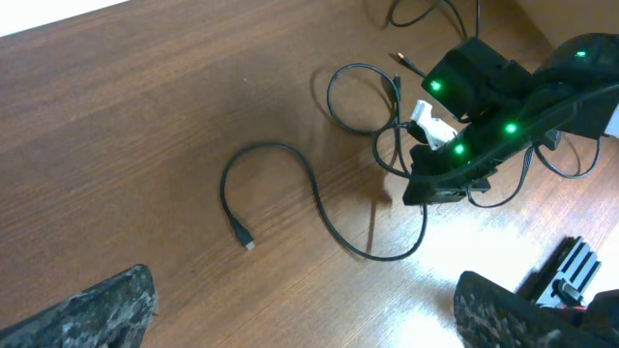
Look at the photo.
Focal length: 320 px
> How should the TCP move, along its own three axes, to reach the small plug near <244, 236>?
3.4 inches left, 7.3 inches down, 10.5 inches forward.
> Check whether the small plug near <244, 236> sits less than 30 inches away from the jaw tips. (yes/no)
Yes.
